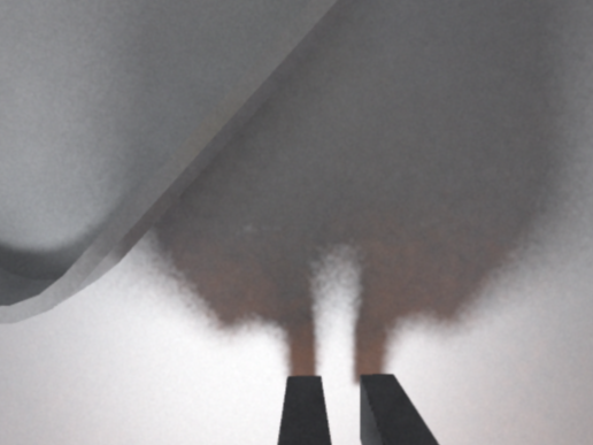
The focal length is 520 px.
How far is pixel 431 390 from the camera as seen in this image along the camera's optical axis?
133 millimetres

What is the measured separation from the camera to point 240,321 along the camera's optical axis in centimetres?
13.0

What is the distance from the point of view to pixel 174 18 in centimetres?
11.8

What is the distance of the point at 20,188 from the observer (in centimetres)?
12.1

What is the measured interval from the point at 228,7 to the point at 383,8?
3.7cm

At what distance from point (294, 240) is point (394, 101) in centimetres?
4.2

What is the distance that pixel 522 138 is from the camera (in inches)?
5.01

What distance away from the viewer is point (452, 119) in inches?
4.97

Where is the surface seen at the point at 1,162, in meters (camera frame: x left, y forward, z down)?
(0.068, 0.120, -0.014)

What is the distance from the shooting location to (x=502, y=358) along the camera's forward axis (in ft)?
0.437

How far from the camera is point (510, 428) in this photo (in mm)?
135

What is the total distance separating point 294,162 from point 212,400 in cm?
6.4

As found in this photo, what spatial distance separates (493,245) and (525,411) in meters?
0.046

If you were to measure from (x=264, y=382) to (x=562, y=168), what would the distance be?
0.092 meters

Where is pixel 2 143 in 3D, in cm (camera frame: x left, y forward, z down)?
(6.8, 12.0, -1.8)

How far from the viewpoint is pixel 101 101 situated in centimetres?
12.0

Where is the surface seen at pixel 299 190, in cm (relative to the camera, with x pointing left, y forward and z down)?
(-0.1, 12.7, -0.8)
